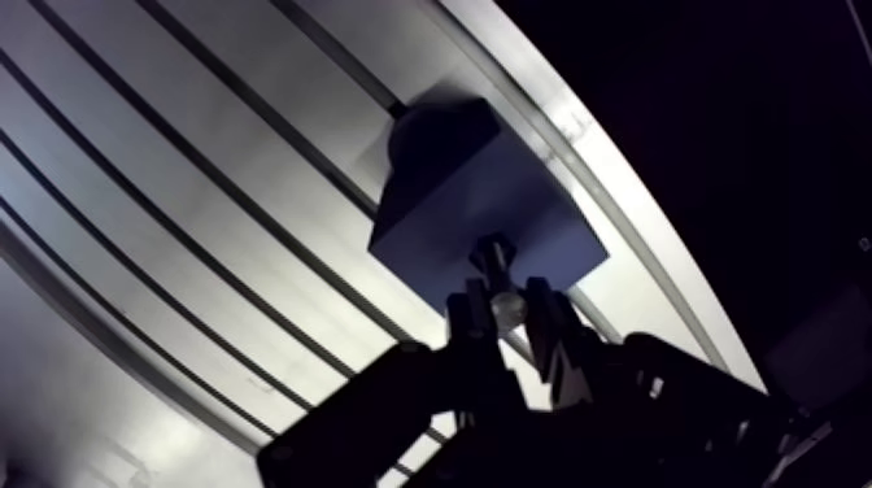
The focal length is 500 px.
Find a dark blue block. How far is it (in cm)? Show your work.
Pixel: (474, 188)
Opposite edges: (401, 277), (536, 159)
Size in pixels = sqrt((536 - 401)**2 + (277 - 159)**2) = 179 px
Actual size ~ 7.4 cm
Distance = focal length * actual size / size in pixels = 500 * 7.4 / 179 = 20.7 cm
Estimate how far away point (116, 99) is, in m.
0.246
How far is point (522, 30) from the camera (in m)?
0.228
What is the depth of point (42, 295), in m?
0.300
